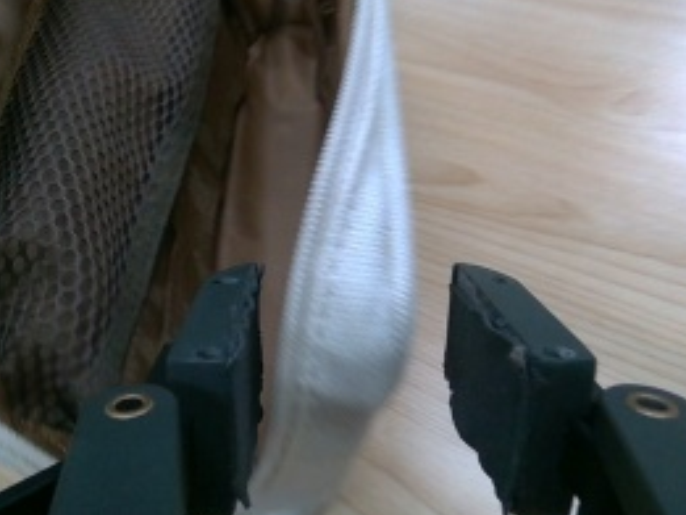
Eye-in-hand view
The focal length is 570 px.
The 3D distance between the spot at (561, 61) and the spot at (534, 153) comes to 5.2 cm.
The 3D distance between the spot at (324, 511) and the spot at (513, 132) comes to 15.5 cm.
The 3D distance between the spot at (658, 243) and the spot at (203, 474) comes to 17.5 cm.
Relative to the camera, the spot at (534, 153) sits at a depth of 22.0 cm.
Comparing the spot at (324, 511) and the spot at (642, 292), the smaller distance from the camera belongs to the spot at (324, 511).
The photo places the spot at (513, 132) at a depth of 22.6 cm.
